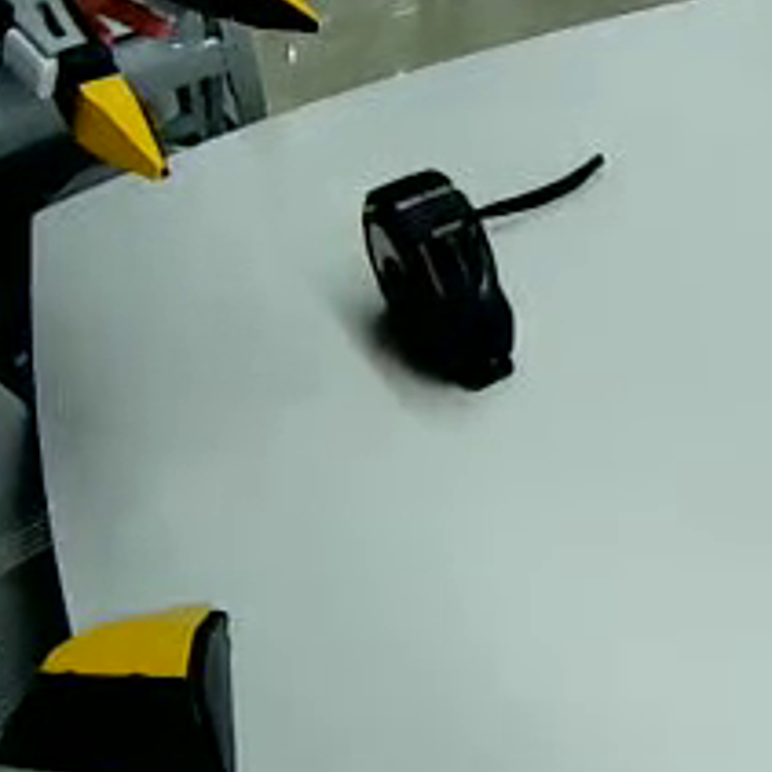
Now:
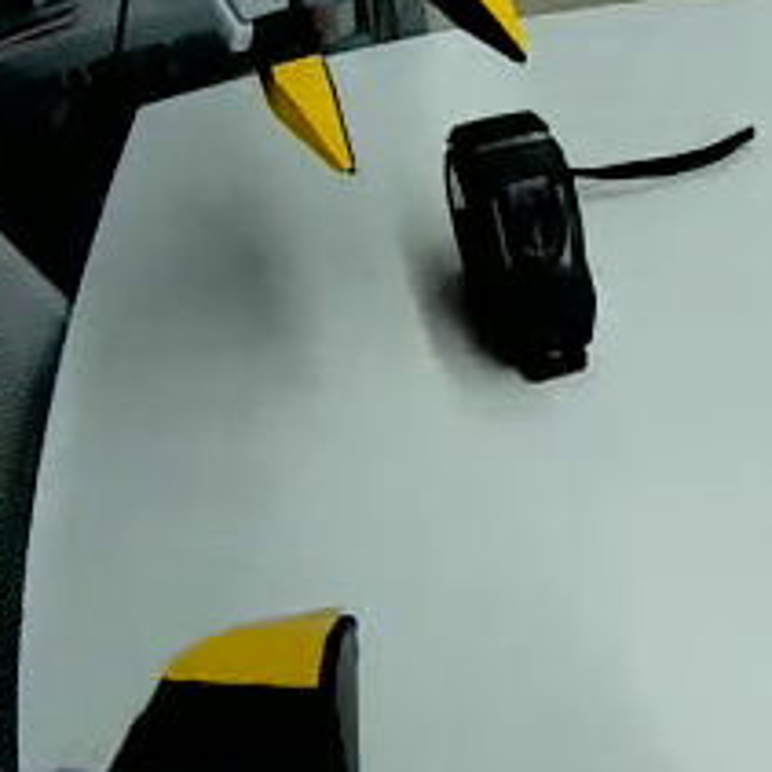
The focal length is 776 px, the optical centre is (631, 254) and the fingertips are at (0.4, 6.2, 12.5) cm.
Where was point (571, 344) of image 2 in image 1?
[502, 355]
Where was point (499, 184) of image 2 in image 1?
[424, 233]
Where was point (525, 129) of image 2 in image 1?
[432, 185]
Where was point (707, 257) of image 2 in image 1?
[590, 271]
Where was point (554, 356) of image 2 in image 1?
[492, 365]
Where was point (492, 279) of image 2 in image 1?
[422, 312]
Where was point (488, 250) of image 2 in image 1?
[419, 289]
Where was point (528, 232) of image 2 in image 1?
[455, 268]
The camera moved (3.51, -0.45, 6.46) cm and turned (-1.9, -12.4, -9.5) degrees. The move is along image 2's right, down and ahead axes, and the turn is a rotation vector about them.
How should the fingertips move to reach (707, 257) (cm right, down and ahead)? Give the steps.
In image 1: (590, 271)
Lens distortion: small
Without the rotation = (590, 271) rotated by (1.9, 12.4, 9.5) degrees = (758, 252)
Disparity in x = 758 - 707 = 51 px
Pixels from centre = 758 - 631 = 127 px
Depth = (focal length × move right - pixels from centre × move ahead) / disparity = (776 × 3.51 - 127 × 6.46) / 51 = (2723.76 - 820.42) / 51 = 1903.34 / 51 = 37.3 cm
Right of the camera = (x - centre x) × depth / focal length = (707 - 631) × 37.3 / 776 = 3.7 cm
Down from the camera = (y - centre y) × depth / focal length = (257 - 254) × 37.3 / 776 = 0.1 cm
From the fingertips = (right, down, depth) - fingertips = (3.7, 0.1, 37.3) - (0.4, 6.2, 12.5) = (3.3, -6.1, 24.8) cm
Would closing now pinch that exact spot? no
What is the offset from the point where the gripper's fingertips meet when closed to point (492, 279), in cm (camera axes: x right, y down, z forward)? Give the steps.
In image 1: (422, 312)
Lens distortion: small
Without the rotation = (422, 312) rotated by (1.9, 12.4, 9.5) degrees = (590, 264)
Disparity in x = 590 - 492 = 98 px
Pixels from centre = 590 - 631 = -41 px
Depth = (focal length × move right - pixels from centre × move ahead) / disparity = (776 × 3.51 - (-41) × 6.46) / 98 = (2723.76 - (-264.86)) / 98 = 2988.62 / 98 = 30.5 cm
Right of the camera = (x - centre x) × depth / focal length = (492 - 631) × 30.5 / 776 = -5.5 cm
Down from the camera = (y - centre y) × depth / focal length = (279 - 254) × 30.5 / 776 = 1.0 cm
From the fingertips = (right, down, depth) - fingertips = (-5.5, 1.0, 30.5) - (0.4, 6.2, 12.5) = (-5.9, -5.2, 18.0) cm
Would closing now pinch that exact spot? no
